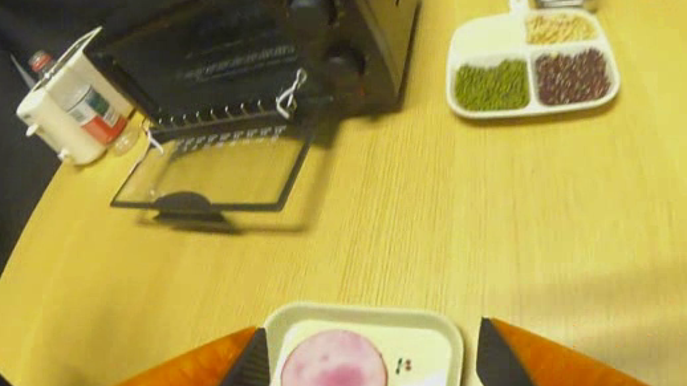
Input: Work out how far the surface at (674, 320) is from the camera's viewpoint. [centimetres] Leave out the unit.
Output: 18.8
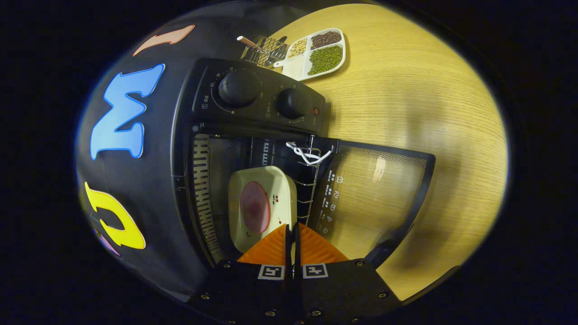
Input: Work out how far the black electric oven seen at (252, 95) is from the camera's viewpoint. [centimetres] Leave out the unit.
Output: 11.3
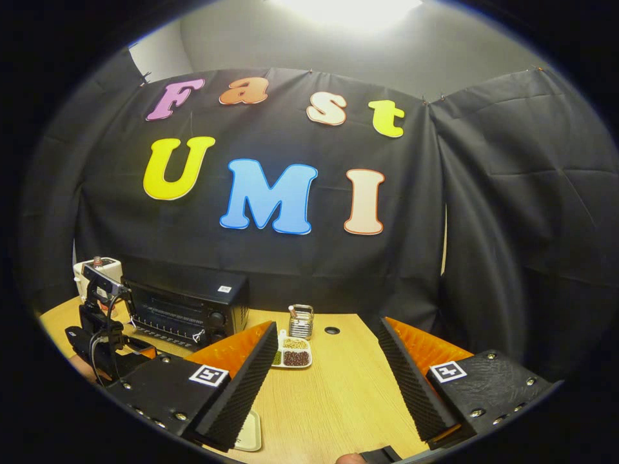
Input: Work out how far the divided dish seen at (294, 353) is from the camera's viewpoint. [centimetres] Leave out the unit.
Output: 46.3
